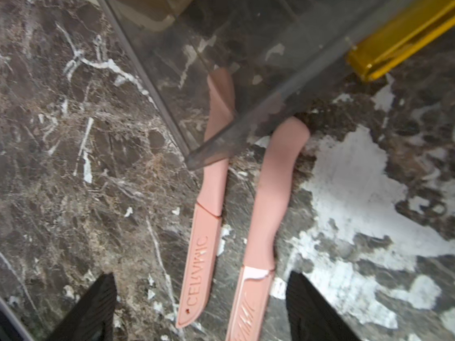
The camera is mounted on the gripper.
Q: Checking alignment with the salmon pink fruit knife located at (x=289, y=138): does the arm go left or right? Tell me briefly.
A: Right, that's it.
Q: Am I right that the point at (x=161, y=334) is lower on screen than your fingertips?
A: Yes.
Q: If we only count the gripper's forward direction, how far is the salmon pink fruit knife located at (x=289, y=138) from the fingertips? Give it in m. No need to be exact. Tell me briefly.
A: About 0.07 m.
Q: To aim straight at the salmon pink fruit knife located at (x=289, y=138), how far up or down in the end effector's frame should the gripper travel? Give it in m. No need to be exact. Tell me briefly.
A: 0.02 m up in the tool frame.
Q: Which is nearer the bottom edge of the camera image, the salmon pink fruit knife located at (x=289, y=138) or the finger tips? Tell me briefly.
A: The finger tips are nearer the bottom of the camera image than the salmon pink fruit knife located at (x=289, y=138).
